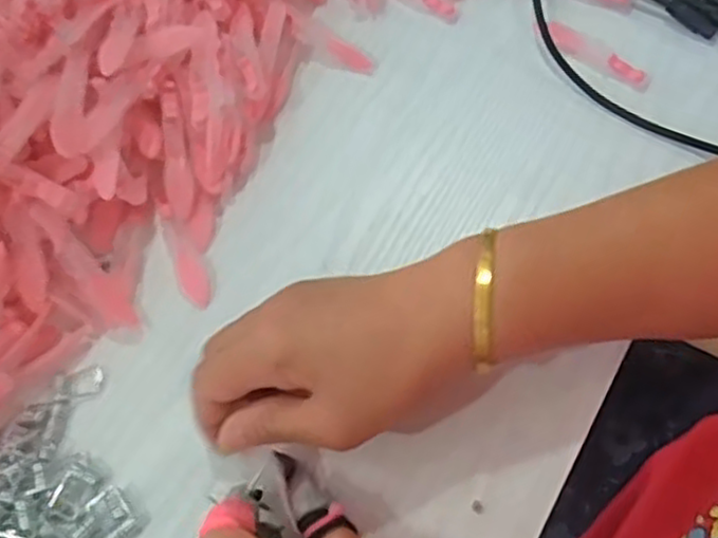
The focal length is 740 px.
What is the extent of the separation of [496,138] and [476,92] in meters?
0.038

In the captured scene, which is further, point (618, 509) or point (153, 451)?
point (618, 509)

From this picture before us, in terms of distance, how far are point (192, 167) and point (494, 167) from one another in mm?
167

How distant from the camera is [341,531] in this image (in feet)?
1.016

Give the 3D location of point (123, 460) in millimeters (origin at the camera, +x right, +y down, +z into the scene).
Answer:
(-108, 88, 369)

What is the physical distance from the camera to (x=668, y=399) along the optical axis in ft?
1.560

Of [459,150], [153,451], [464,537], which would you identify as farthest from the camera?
[459,150]

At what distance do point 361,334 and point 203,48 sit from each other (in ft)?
0.702

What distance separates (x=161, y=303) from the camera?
40.1 centimetres

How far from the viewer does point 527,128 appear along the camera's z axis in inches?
16.21

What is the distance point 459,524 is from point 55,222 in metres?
0.248

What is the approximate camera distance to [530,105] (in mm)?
419

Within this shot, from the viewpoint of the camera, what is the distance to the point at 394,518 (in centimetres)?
33.4

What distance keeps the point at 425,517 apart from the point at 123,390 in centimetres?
16.2

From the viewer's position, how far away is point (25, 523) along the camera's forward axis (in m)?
0.352

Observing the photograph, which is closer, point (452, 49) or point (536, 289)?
point (536, 289)

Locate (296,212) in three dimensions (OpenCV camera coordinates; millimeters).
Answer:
(-34, -32, 416)

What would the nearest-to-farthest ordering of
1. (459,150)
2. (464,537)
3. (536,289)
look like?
1. (536,289)
2. (464,537)
3. (459,150)

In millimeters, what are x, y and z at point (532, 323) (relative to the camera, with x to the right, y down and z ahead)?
(71, 22, 296)

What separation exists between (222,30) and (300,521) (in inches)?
11.09

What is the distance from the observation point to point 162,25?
1.386 ft

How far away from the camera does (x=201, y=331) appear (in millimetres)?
392
